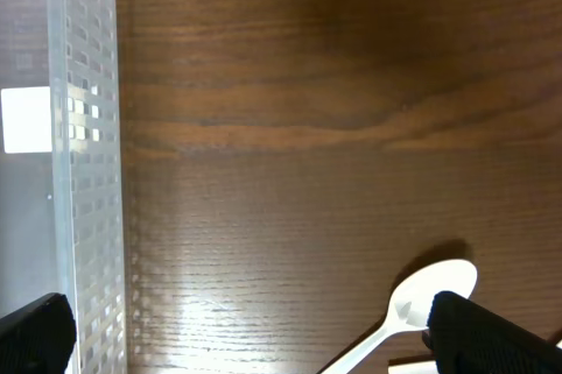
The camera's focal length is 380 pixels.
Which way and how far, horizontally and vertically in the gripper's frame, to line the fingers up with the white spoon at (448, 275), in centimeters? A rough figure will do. Right: 13 centimeters, then down: 8 centimeters
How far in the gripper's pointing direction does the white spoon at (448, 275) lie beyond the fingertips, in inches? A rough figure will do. About 5 inches
